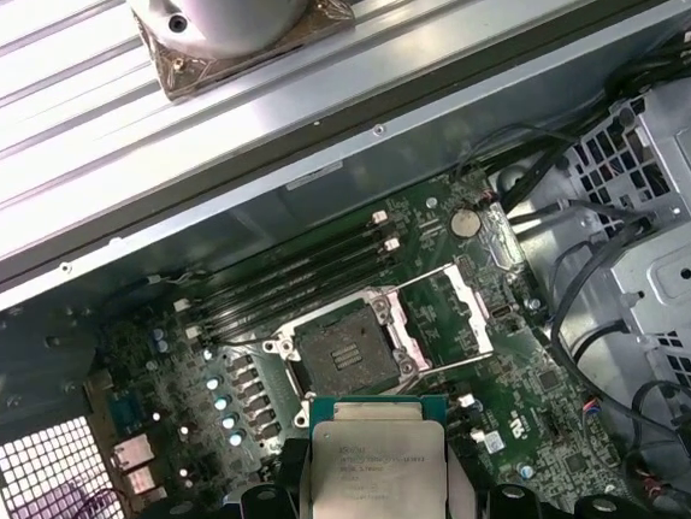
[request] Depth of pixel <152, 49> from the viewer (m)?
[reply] Approx. 0.373 meters.
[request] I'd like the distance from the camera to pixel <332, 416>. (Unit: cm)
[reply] Approx. 15.4 centimeters.
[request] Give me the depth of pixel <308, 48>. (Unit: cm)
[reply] Approx. 38.0 centimeters.
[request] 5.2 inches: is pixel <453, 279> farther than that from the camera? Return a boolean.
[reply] True
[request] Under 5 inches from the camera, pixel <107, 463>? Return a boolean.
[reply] False
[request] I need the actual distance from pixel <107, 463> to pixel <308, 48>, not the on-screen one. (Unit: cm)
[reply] Approx. 32.8 centimeters.
